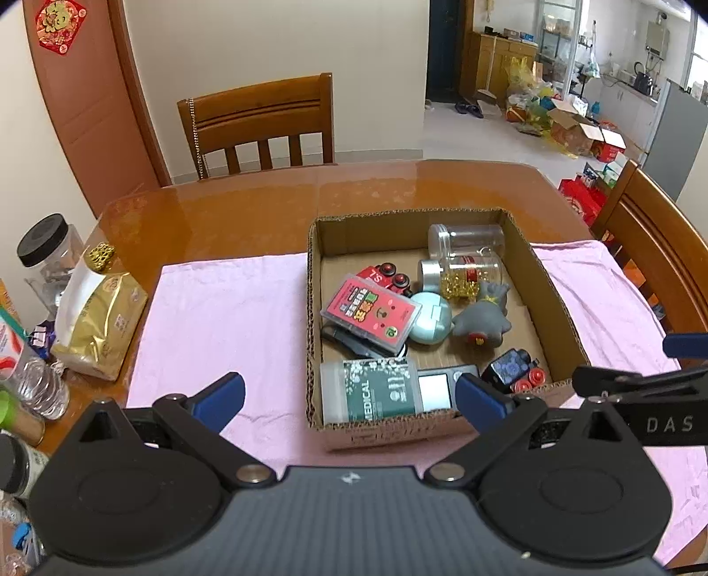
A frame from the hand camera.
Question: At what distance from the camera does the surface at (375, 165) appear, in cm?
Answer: 59.7 centimeters, roughly.

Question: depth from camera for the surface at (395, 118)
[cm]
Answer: Maybe 190.1 centimeters.

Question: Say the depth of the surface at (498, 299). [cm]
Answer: About 31.4 centimeters.

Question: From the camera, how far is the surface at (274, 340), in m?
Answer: That's 0.357 meters.

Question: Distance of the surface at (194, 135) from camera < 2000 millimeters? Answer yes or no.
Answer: Yes.

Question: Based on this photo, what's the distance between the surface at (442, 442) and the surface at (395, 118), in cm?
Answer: That's roughly 208.9 centimeters.

